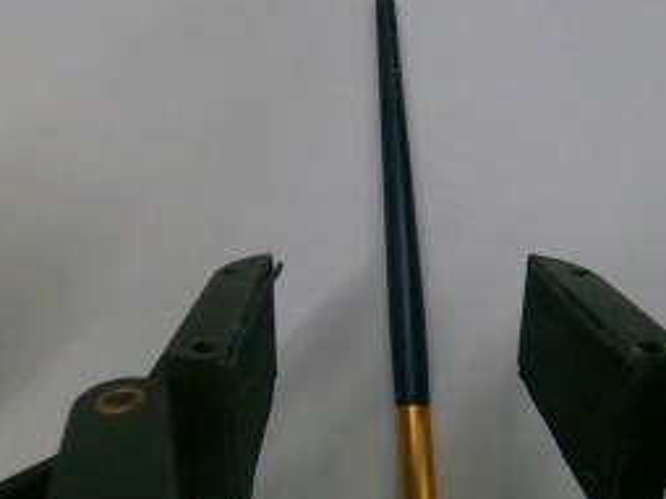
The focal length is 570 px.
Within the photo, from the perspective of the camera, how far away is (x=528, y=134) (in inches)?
5.61

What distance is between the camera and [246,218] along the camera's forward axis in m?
0.143

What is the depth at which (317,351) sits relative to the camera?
131 millimetres

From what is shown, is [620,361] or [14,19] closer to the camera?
[620,361]

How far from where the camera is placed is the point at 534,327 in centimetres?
9.5

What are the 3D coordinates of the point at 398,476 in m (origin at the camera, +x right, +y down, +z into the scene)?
(0.014, 0.050, 0.122)

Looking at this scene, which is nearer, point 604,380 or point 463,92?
point 604,380

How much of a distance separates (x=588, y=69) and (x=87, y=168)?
134mm

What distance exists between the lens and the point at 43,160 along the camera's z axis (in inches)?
6.04

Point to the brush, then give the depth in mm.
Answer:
[403,239], 136 mm

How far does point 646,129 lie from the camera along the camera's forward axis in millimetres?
140

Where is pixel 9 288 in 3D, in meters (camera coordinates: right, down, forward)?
(-0.082, 0.010, 0.143)

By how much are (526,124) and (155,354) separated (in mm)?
108

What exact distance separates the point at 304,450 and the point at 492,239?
0.216 feet

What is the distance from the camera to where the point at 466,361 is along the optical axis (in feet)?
0.419

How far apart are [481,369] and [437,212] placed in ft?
0.127

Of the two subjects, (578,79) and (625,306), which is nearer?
(625,306)

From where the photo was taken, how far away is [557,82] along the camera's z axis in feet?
0.480
